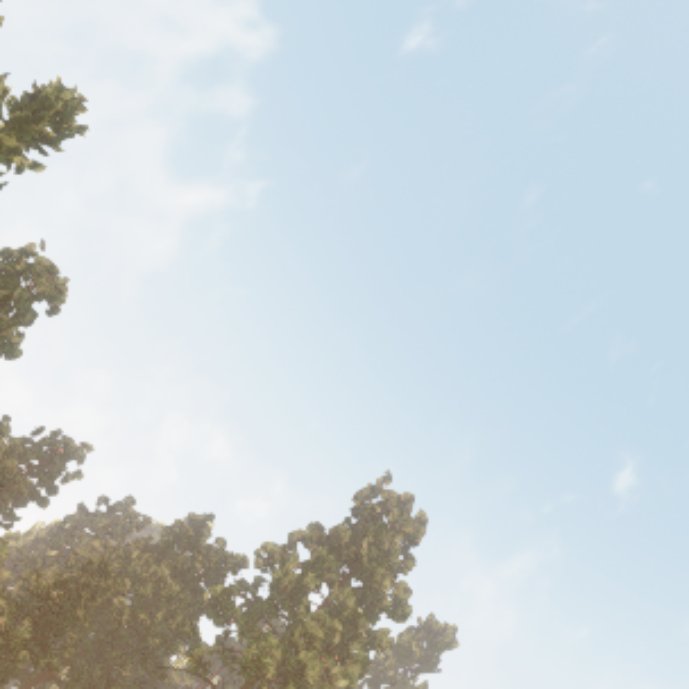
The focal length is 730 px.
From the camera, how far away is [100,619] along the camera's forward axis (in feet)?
230

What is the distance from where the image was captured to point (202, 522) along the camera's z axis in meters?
73.9

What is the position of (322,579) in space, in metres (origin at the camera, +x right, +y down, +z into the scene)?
(-1.81, 22.68, 66.93)

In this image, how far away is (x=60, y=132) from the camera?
51.3 metres

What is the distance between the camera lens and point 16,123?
48943 mm

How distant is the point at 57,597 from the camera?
190 feet

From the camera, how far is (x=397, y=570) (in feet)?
236

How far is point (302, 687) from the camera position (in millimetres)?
60576

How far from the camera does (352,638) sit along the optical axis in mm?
64909

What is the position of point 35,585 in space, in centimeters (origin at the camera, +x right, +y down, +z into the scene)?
(-2355, 1937, 5804)

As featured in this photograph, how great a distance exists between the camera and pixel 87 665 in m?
61.5

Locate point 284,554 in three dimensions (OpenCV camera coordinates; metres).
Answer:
(-5.33, 20.16, 67.11)
